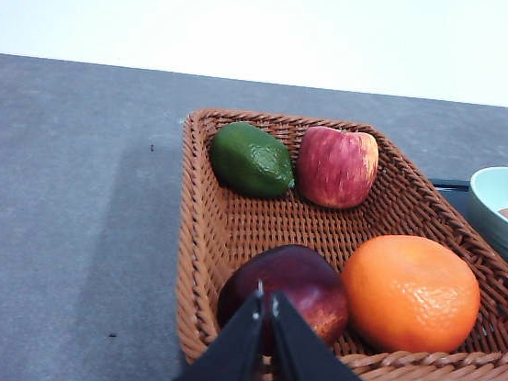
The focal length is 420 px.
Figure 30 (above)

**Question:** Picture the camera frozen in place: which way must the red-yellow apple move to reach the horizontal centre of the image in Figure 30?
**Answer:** left

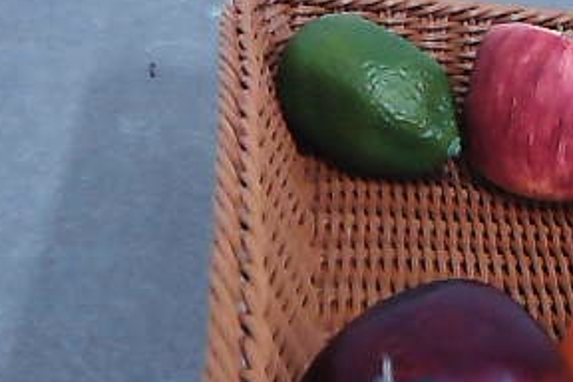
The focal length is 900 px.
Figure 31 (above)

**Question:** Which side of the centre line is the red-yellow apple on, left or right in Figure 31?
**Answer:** right

